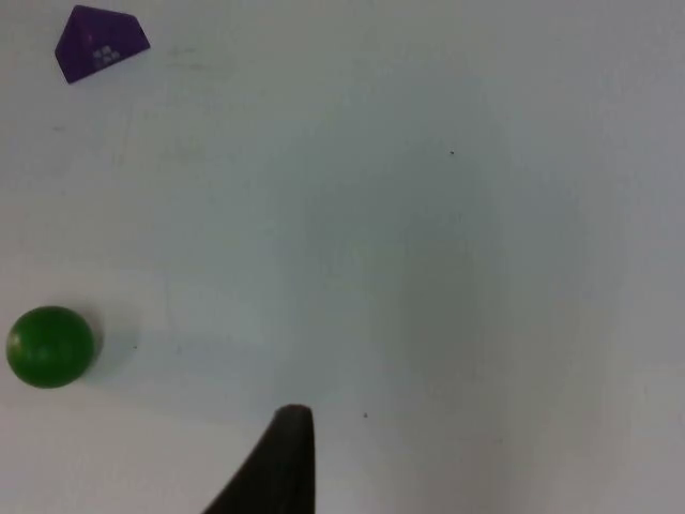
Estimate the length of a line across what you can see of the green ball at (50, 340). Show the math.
True size ≈ 4.4 cm
Endpoints: (50, 306), (50, 387)
Size in the image = 387 - 306 = 81 px
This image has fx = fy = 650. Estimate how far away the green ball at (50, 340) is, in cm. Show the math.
Distance from the camera = focal length · true size / size in the image = 650 · 4.4 / 81 = 35.3 cm
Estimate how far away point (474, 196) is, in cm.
40.4
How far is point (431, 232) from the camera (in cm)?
39.8
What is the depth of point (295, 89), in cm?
43.2
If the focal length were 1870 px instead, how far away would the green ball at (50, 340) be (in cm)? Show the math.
Distance from the camera = focal length · true size / size in the image = 1870 · 4.4 / 81 = 101.6 cm
